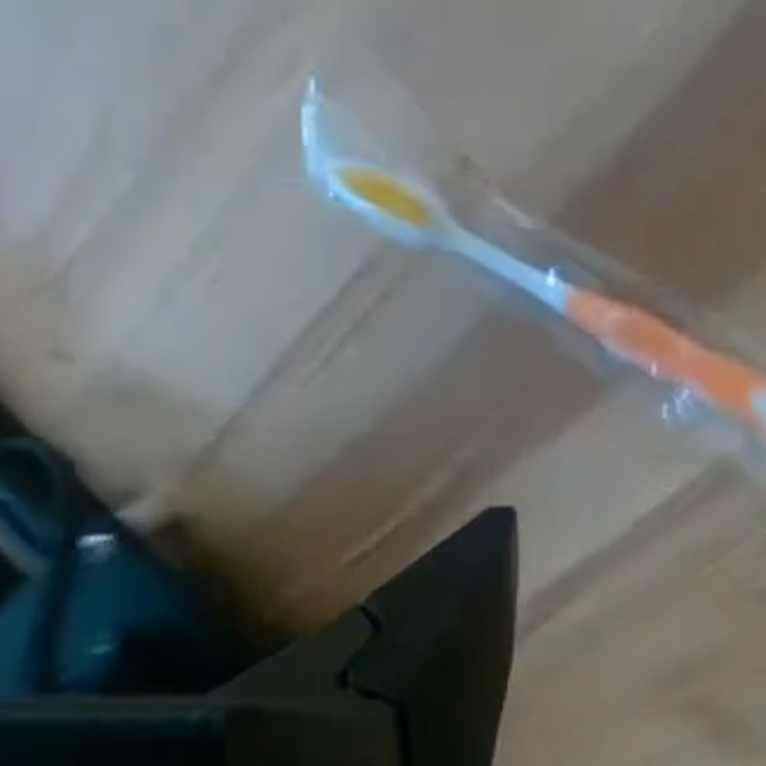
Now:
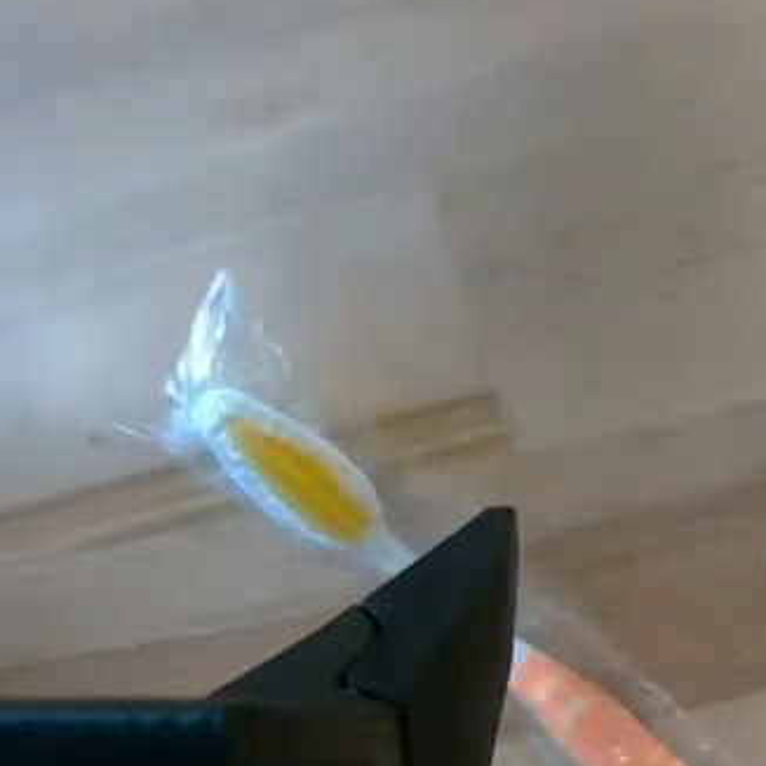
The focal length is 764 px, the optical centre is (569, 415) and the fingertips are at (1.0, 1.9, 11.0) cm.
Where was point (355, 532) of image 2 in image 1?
[421, 217]
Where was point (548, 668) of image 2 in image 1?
[587, 299]
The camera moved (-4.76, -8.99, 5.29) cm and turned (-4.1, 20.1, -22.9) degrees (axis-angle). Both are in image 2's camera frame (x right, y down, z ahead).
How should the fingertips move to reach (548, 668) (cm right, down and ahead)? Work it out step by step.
Same point in image 1: (587, 299)
Lens distortion: small
Without the rotation = (587, 299) rotated by (4.1, -20.1, 22.9) degrees = (375, 199)
Shift in y = 199 - 668 = -469 px
Pixels from centre = 199 - 415 = -216 px
Depth = (focal length * move down - pixels from centre * move ahead) / shift = (764 * (-8.99) - (-216) * 5.29) / (-469) = (-6868.36 - (-1142.64)) / (-469) = -5725.72 / (-469) = 12.2 cm
Right of the camera = (x - centre x) * depth / focal length = (548 - 569) * 12.2 / 764 = -0.3 cm
Down from the camera = (y - centre y) * depth / focal length = (668 - 415) * 12.2 / 764 = 4.0 cm
From the fingertips = (right, down, depth) - fingertips = (-0.3, 4.0, 12.2) - (1.0, 1.9, 11.0) = (-1.3, 2.1, 1.2) cm
Between the fingers? no
